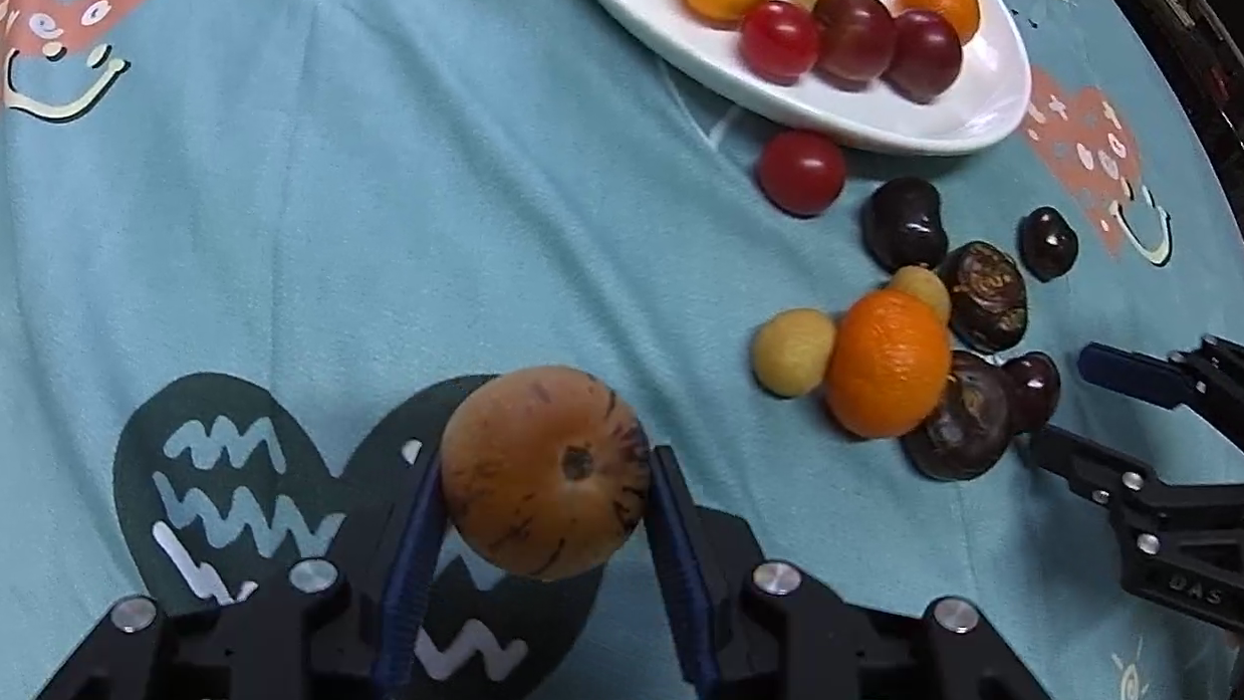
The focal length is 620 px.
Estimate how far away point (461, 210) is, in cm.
19.7
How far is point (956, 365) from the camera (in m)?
0.173
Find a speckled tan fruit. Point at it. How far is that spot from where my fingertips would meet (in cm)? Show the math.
Where the fingertips would meet: pixel (541, 464), depth ≈ 13.1 cm
Speckled tan fruit: pixel (544, 456), depth ≈ 10.1 cm
Forward = object depth − fingertip depth = 10.1 − 13.1 = -3.0 cm
Right of the fingertips ≈ 0.1 cm
Down from the fingertips ≈ -0.9 cm
Straight-line distance = √(forward² + right² + down²) = √((-3.0)² + 0.1² + (-0.9)²) = 3.1 cm
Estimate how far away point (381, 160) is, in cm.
20.3
